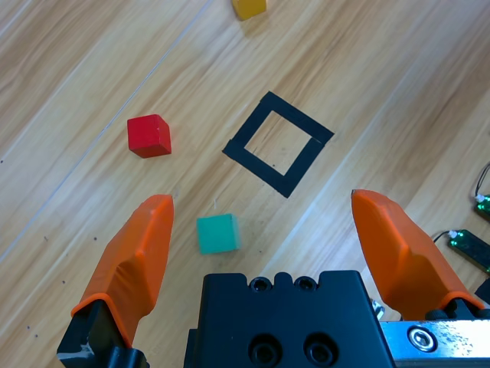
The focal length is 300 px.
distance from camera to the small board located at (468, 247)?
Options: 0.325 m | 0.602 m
0.325 m
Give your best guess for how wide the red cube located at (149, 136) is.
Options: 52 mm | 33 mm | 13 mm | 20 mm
52 mm
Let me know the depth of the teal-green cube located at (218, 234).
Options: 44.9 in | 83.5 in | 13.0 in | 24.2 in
13.0 in
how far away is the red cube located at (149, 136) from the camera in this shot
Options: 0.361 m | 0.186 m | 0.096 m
0.361 m
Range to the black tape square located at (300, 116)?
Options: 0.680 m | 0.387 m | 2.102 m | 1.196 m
0.387 m
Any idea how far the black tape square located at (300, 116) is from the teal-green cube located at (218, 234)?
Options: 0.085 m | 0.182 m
0.182 m
